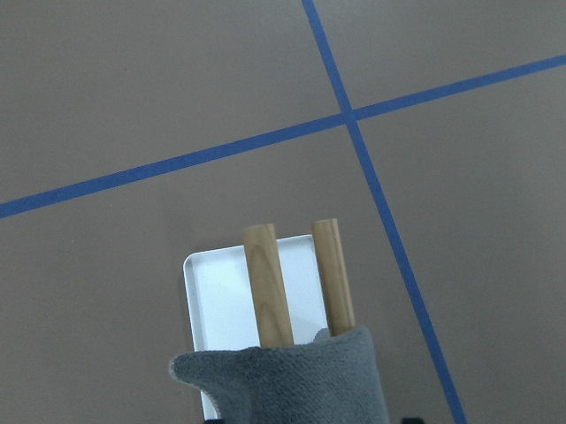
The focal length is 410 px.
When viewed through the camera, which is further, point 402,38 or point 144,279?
point 402,38

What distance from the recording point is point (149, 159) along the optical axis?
30.9cm

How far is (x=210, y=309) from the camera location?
0.300 metres

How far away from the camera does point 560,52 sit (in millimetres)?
410

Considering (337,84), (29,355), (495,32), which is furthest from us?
(495,32)

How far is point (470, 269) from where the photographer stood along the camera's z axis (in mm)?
351

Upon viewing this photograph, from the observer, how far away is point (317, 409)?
6.86 inches

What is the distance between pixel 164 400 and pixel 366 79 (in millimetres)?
301

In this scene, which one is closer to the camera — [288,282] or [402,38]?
[288,282]

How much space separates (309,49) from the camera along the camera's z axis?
1.156ft

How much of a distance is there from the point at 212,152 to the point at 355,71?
0.145 metres

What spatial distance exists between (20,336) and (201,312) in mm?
119

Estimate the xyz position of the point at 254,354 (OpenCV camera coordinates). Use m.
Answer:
(-0.012, 0.059, 0.174)

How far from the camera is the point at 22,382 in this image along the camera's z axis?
27.0cm

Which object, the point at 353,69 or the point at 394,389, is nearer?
the point at 394,389

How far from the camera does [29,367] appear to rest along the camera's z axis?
27.2cm

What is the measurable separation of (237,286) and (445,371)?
0.596 feet

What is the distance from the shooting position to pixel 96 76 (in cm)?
31.1

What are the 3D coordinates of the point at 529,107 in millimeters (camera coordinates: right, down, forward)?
(235, -102, 391)

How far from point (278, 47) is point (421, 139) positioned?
0.147 meters

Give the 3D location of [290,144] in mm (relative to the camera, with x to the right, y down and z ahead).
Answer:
(6, -57, 335)

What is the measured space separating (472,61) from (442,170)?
115 mm

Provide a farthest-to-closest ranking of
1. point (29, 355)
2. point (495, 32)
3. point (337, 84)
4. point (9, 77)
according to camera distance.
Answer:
1. point (495, 32)
2. point (337, 84)
3. point (9, 77)
4. point (29, 355)
